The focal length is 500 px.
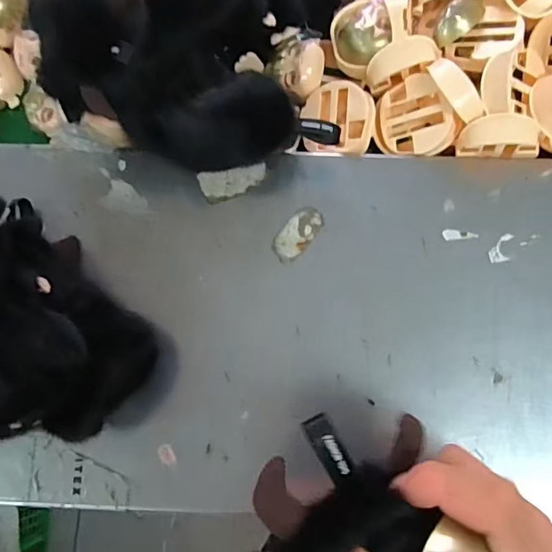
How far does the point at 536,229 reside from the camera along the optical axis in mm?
328

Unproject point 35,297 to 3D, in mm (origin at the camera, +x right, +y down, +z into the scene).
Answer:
(-125, 11, 269)

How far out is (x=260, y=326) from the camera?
1.069 ft

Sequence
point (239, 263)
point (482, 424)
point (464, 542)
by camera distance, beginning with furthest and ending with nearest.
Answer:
1. point (239, 263)
2. point (482, 424)
3. point (464, 542)

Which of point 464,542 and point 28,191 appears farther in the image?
point 28,191

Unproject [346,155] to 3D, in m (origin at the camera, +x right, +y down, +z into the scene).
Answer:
(0.052, -0.087, 0.357)

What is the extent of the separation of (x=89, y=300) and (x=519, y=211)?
0.284m

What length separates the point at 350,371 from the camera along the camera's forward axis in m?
0.315

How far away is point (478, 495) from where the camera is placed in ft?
0.583

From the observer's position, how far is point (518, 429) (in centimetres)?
29.9

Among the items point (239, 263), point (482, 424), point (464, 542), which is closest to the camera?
point (464, 542)

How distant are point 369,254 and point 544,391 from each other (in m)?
0.141

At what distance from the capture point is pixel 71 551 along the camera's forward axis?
939 millimetres

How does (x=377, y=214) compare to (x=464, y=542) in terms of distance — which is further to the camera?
(x=377, y=214)

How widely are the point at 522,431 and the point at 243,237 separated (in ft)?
0.713

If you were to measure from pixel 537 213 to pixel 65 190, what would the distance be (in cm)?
32.9

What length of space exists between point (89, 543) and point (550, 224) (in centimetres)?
97.3

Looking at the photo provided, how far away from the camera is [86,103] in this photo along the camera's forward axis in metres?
0.315

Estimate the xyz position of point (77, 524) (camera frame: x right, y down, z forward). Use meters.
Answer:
(-0.368, 0.465, 0.953)

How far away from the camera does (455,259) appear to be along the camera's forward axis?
329 millimetres

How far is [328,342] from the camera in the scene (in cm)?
32.2

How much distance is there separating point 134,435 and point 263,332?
102mm

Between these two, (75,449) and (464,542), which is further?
(75,449)
